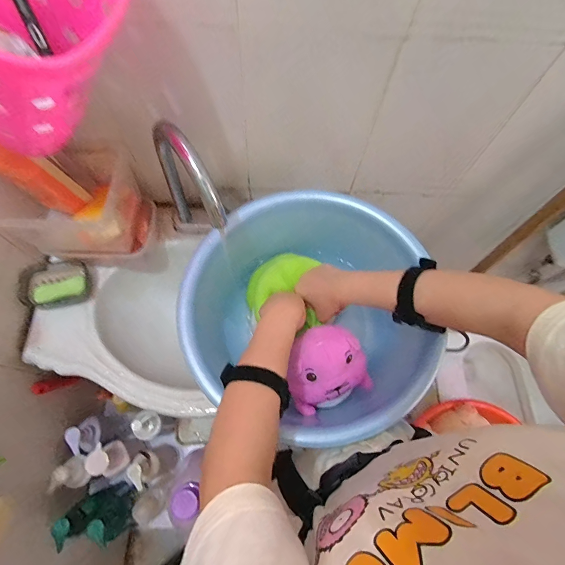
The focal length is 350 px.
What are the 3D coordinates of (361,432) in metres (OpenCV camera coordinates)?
(0.103, 0.194, 0.446)

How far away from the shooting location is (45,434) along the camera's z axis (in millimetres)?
723

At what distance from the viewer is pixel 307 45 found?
433 mm

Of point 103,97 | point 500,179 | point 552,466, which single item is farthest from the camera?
point 500,179

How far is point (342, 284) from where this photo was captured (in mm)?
477

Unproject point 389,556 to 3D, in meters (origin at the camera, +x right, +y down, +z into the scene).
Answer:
(0.061, 0.156, 0.197)

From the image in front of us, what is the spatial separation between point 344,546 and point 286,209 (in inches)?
18.72

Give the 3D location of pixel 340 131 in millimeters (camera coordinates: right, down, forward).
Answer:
(95, -247, 564)

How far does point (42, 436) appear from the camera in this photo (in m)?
0.717

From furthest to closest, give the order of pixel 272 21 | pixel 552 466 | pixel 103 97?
pixel 103 97 → pixel 272 21 → pixel 552 466

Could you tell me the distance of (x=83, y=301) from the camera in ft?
2.156

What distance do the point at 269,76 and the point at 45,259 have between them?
1.741 ft

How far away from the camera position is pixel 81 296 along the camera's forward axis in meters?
0.661

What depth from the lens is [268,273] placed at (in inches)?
23.21

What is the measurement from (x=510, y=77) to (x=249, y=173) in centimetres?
43.9

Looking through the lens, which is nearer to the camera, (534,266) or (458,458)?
(458,458)

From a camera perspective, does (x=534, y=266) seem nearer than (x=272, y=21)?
No

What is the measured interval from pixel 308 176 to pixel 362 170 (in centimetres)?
10.1

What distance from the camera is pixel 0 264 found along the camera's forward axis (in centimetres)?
57.3

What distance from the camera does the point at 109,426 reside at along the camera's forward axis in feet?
2.846

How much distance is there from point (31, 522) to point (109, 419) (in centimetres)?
24.0

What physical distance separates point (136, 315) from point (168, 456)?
1.409 ft

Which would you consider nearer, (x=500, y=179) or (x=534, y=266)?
(x=500, y=179)
